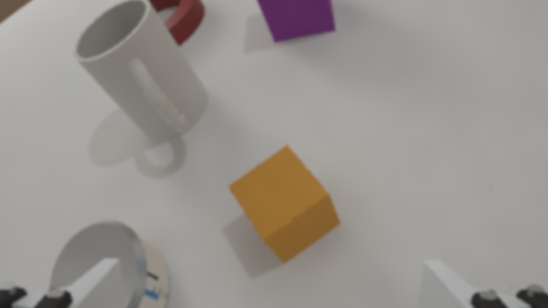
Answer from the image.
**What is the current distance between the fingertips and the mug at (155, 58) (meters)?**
About 0.198 meters from the mug at (155, 58).

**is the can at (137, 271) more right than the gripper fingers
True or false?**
false

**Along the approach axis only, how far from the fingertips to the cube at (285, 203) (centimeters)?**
Roughly 9.2 centimeters ahead of the tips.

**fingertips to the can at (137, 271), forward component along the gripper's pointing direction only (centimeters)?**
Estimated 9.8 centimeters.

